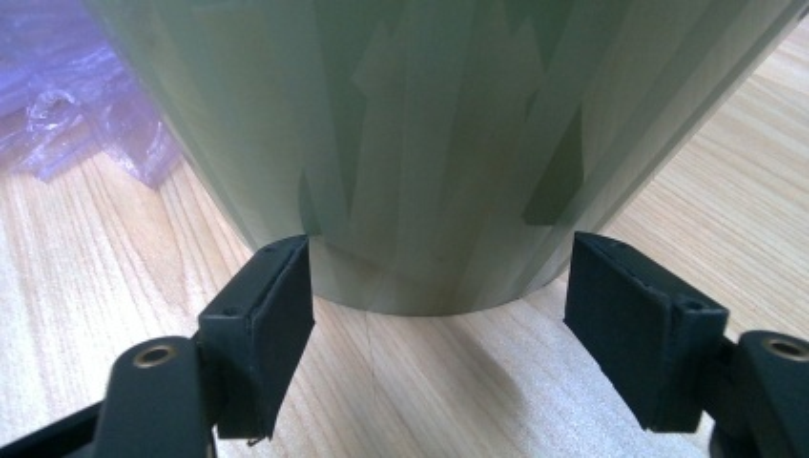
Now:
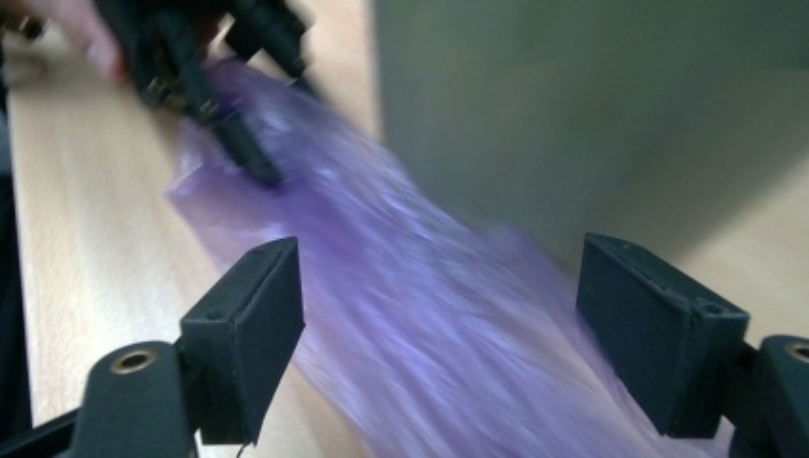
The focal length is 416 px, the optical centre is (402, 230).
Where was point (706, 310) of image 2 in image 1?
on the gripper
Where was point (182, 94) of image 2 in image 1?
out of view
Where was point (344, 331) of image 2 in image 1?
hidden
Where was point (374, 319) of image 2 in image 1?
hidden
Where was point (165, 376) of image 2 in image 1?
on the gripper
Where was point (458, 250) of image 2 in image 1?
hidden
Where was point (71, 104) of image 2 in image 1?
out of view
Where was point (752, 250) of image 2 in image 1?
[750, 204]
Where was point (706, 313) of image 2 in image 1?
on the gripper
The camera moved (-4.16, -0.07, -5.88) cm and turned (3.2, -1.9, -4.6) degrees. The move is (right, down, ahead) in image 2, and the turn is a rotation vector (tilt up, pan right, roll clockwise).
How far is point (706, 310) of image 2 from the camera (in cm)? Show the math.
In image 1: it moves with the camera, so can't triangulate
Depth ≈ 6.5 cm
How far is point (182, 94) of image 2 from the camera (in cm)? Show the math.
In image 1: out of view, so can't triangulate
Depth ≈ 19.4 cm
